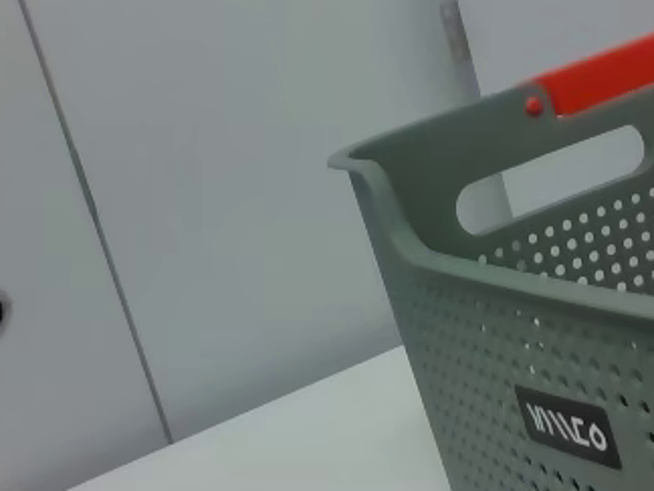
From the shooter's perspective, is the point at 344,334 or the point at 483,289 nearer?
the point at 483,289

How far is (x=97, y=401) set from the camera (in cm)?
88.5

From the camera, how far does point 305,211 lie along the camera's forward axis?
36.34 inches

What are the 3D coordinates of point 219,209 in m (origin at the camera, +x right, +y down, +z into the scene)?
(-0.080, -0.027, 0.898)

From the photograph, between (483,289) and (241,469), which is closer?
(483,289)

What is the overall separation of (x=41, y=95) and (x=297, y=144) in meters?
0.19

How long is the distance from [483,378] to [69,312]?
0.46 m

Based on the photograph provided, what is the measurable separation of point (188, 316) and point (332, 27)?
0.24 meters

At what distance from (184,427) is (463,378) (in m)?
0.46

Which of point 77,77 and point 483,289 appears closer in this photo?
point 483,289

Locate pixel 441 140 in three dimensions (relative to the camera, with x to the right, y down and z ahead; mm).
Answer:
(55, -51, 593)

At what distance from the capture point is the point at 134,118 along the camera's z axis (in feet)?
2.83

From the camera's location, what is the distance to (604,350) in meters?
0.38

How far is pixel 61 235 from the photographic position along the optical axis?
2.812ft

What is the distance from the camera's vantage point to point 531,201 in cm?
94.5

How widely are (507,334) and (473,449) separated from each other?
0.311 ft

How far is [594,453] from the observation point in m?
0.42

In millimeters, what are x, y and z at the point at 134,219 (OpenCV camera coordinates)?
(-139, -19, 875)

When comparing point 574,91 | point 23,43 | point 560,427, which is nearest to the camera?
point 560,427

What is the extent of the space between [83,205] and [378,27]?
10.17 inches

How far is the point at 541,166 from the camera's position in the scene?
3.014 feet

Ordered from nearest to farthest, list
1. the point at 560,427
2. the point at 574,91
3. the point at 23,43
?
the point at 560,427 → the point at 574,91 → the point at 23,43

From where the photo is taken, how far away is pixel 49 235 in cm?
85.4
